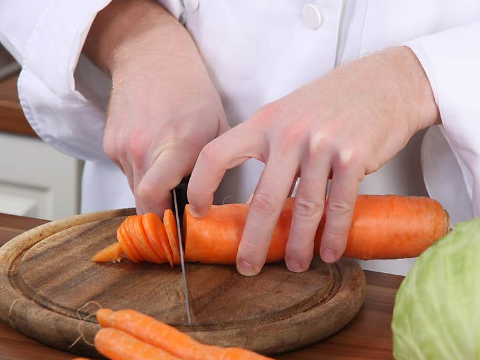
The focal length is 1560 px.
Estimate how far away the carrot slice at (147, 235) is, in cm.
98.9
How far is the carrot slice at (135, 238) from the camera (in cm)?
98.8
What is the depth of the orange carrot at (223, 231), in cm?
102.4
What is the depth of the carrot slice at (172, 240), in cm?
100.6
